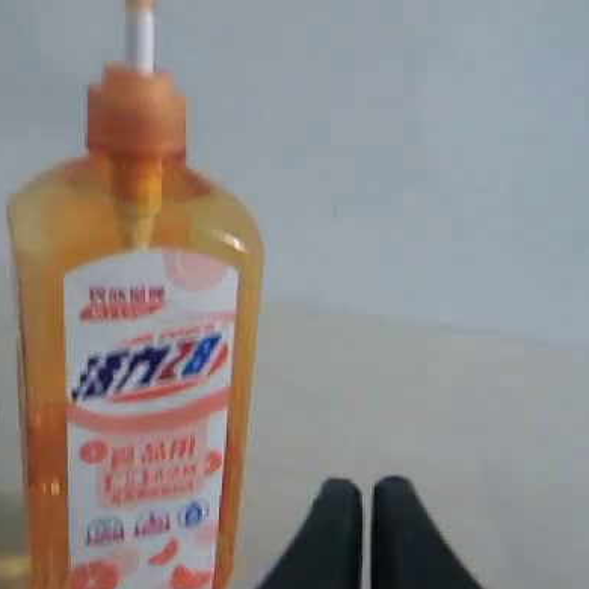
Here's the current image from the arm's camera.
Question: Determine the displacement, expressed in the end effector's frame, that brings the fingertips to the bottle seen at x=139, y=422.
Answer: It's 9.2 cm left, 6.4 cm down and 16.4 cm forward in the gripper's frame.

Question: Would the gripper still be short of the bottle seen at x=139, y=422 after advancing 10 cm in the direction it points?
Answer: yes

